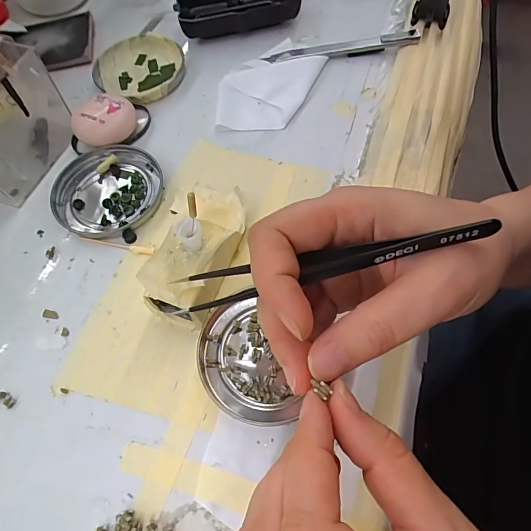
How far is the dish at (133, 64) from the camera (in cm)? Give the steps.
Edges: (92, 69), (185, 69)
Physical size ≈ 8.2 cm
Apparent size = 185 - 92 = 93 px
Focal length ≈ 400 px
Distance = focal length · physical size / apparent size = 400 · 8.2 / 93 = 35.3 cm
